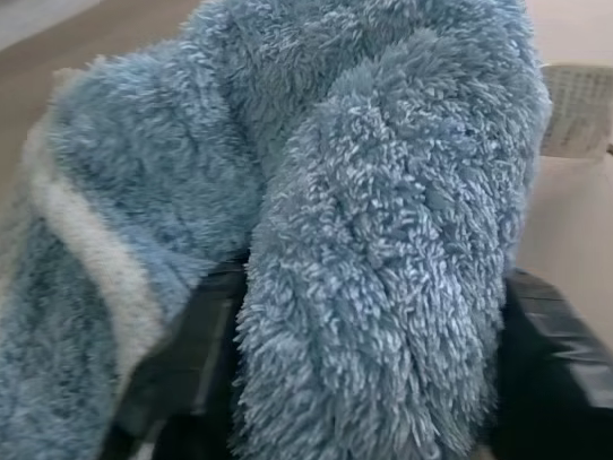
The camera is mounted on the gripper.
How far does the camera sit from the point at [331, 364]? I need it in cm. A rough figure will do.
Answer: 6 cm
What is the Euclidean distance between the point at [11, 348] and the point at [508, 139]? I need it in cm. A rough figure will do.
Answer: 10 cm
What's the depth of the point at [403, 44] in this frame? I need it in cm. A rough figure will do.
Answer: 8 cm
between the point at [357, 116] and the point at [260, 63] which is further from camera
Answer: the point at [260, 63]
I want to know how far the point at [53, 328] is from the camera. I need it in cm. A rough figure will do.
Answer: 9 cm
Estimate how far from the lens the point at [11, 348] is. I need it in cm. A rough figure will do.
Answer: 8 cm
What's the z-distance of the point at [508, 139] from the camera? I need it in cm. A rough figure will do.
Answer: 7 cm
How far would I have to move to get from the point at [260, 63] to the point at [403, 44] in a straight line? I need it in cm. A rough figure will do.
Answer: 3 cm
